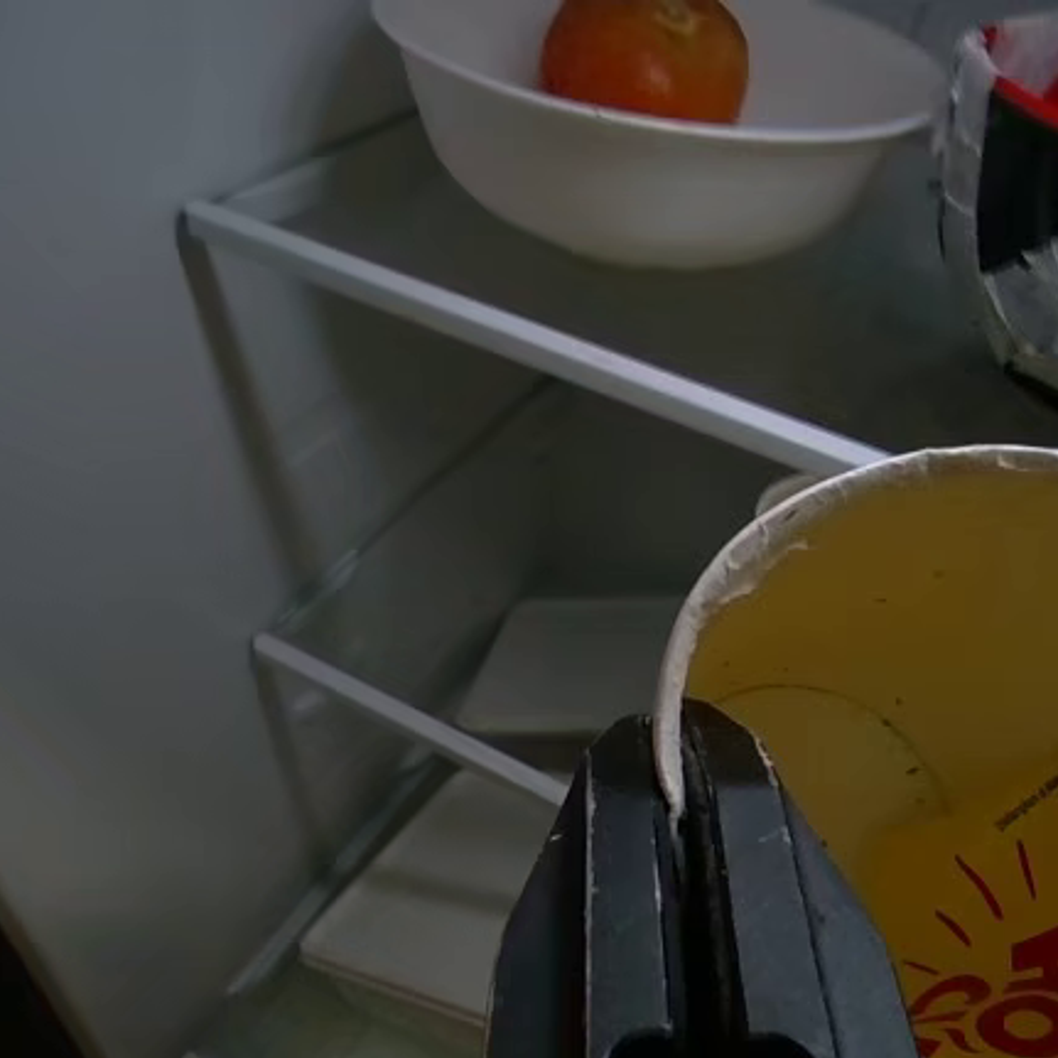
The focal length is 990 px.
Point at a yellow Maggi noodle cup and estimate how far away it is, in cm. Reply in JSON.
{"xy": [1015, 737], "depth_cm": 14.1}
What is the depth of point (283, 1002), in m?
0.543
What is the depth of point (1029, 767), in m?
0.141
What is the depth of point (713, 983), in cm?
7.0
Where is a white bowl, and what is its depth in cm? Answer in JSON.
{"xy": [646, 150], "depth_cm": 23.2}
